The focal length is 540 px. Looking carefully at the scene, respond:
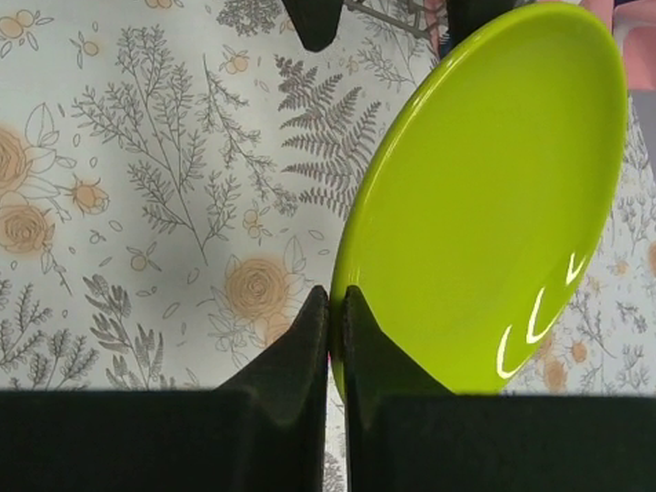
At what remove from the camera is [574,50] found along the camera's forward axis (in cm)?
17.2

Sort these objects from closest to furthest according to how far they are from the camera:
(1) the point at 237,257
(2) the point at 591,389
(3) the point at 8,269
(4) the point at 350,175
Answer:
1. (3) the point at 8,269
2. (1) the point at 237,257
3. (4) the point at 350,175
4. (2) the point at 591,389

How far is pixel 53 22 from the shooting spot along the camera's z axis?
31.5 cm

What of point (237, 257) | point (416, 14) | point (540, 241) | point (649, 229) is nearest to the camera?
point (540, 241)

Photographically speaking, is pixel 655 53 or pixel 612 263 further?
pixel 612 263

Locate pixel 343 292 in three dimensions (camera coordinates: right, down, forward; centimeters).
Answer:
(0.4, 1.2, 13.5)

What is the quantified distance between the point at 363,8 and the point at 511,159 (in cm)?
27.5

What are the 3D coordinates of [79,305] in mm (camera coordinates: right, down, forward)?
(-142, 34, 313)

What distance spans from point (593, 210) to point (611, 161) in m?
0.021

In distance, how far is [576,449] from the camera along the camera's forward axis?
0.032 meters

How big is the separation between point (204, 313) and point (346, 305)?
0.234 m

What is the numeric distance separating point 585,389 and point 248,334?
333mm

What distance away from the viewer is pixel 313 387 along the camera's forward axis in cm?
8.2

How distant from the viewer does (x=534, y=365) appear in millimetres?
472

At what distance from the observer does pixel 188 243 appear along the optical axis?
13.51 inches

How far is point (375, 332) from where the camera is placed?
0.107 metres

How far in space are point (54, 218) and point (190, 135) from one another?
0.095 metres

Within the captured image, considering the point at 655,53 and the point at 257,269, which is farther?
the point at 655,53

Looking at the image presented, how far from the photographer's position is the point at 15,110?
304mm

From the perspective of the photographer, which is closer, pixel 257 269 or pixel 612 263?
pixel 257 269

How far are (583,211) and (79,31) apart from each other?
297 millimetres

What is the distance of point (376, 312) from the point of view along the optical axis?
0.554 ft

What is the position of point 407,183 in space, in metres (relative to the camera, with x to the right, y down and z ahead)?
(0.023, -0.018, 0.156)
